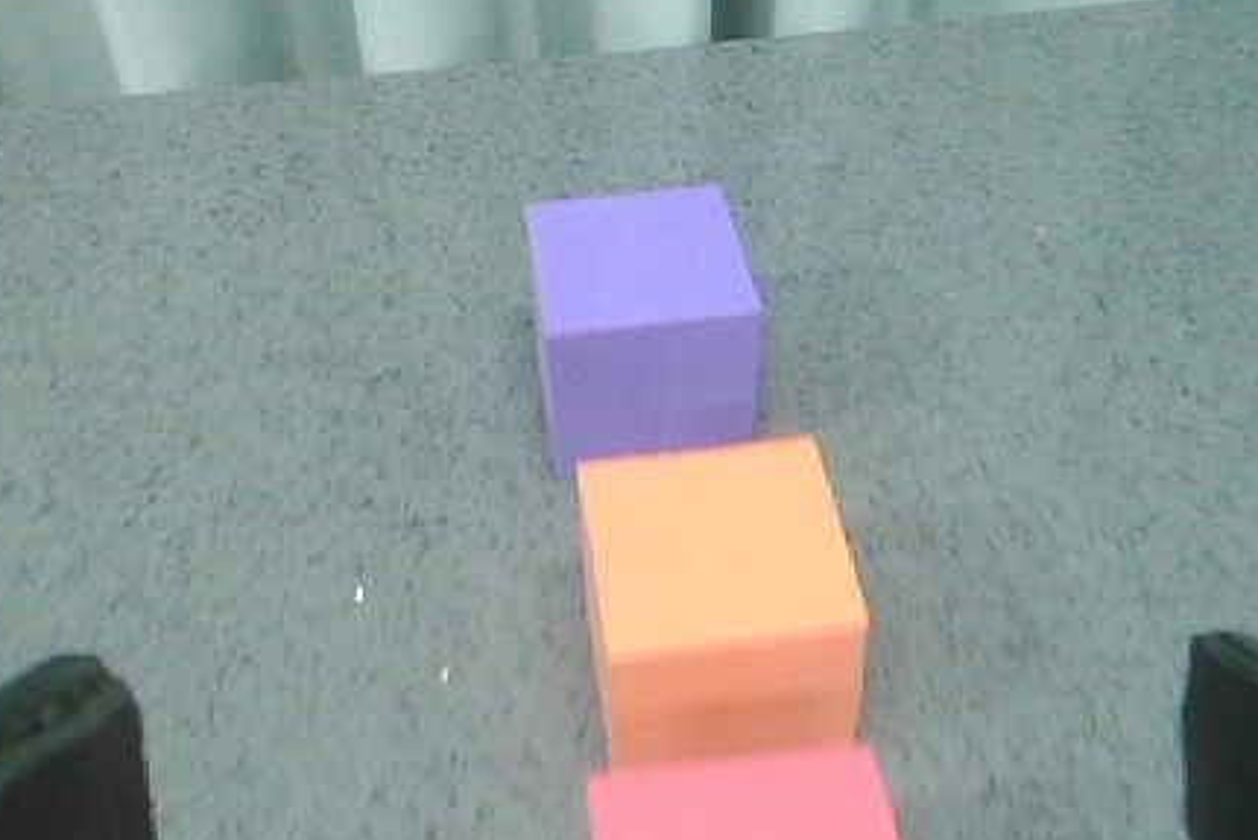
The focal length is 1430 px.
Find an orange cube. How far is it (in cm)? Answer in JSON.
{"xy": [727, 610], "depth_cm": 31.8}
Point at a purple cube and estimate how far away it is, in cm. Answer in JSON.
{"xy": [648, 305], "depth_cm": 39.5}
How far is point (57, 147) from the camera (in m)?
0.553
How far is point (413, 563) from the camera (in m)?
0.409
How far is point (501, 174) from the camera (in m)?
0.541
